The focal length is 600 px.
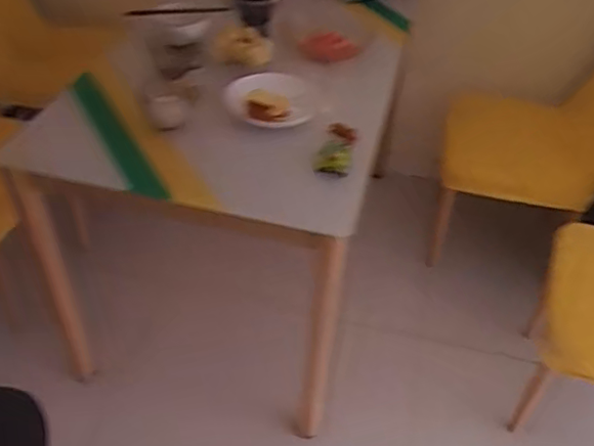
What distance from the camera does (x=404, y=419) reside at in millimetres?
1627

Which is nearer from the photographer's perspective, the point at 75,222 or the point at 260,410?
the point at 75,222

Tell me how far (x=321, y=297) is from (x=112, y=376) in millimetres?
630

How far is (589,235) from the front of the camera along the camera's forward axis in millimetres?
1568

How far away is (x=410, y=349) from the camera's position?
66.92 inches

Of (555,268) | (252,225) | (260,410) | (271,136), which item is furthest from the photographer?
(260,410)

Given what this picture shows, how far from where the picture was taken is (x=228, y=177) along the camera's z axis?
1581 mm

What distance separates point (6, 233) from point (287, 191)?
2.494 ft

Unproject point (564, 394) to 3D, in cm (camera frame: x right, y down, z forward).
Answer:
(67.2, 43.0, 150.3)

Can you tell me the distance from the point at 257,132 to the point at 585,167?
3.098 feet

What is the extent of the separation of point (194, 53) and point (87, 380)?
0.924 meters

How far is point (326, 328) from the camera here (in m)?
1.602

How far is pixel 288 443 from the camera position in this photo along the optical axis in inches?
60.96

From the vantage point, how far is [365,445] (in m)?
1.574

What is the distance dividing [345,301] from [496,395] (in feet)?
1.593

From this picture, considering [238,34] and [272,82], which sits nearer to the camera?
[272,82]

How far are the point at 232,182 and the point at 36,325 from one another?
2.106ft

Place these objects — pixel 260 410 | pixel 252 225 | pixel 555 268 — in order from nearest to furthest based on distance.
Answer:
pixel 252 225 < pixel 555 268 < pixel 260 410

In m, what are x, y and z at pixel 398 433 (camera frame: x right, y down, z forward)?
(0.272, 0.562, 1.609)

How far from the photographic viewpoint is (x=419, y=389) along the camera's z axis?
1.653m

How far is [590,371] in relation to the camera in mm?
1322

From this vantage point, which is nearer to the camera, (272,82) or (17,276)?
(272,82)

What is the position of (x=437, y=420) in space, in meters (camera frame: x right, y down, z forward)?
(0.380, 0.535, 1.625)
